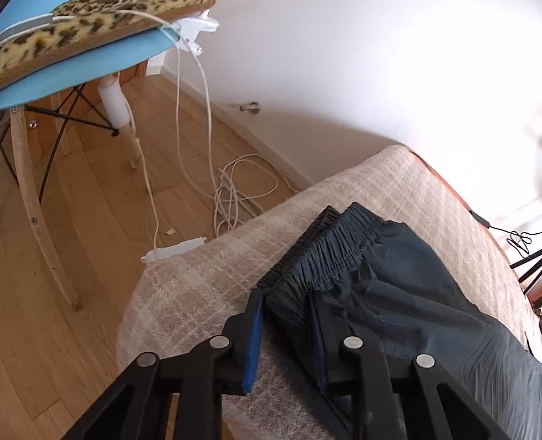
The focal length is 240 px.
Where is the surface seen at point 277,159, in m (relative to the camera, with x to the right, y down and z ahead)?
(0.023, -0.210, 0.824)

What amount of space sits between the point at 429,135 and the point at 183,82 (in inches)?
41.95

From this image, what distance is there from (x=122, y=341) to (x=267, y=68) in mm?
824

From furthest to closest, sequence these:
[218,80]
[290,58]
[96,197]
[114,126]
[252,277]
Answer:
[218,80]
[290,58]
[96,197]
[114,126]
[252,277]

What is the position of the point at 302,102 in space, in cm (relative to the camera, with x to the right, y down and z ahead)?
(9.1, -36.5, 67.9)

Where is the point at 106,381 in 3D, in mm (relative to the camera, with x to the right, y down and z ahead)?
(-321, 298, 297)

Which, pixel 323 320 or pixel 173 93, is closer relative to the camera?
pixel 323 320

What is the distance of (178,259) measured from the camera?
0.469ft

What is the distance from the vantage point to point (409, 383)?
55 mm

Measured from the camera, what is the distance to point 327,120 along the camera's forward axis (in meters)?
0.65

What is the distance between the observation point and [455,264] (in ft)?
0.77

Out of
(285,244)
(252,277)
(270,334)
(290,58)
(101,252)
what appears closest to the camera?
(270,334)

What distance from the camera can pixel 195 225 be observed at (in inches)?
22.68

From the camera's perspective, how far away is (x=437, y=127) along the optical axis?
0.46m

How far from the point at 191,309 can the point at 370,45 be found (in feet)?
2.24

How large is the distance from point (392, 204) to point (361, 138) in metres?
0.43

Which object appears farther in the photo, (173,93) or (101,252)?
(173,93)

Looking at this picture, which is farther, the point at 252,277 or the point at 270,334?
the point at 252,277

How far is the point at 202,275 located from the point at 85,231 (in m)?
0.53

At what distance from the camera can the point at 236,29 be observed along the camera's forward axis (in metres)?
0.69

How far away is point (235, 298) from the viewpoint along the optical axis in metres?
0.13

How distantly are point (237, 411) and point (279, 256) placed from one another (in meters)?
0.10

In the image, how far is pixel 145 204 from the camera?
0.56 meters
